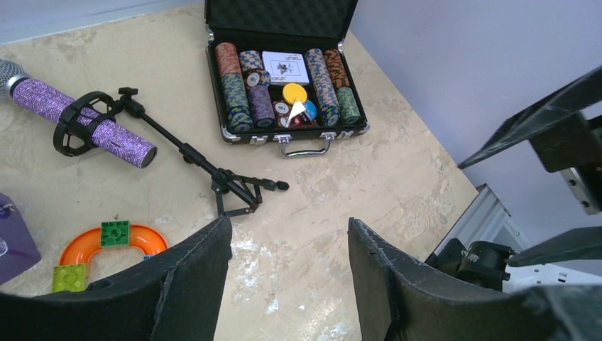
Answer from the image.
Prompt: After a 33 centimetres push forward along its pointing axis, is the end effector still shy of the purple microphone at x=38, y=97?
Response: Nope.

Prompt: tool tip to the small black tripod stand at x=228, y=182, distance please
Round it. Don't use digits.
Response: Thirty-four centimetres.

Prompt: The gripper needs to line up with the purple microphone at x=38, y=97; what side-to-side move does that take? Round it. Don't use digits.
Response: Left: thirty-four centimetres.

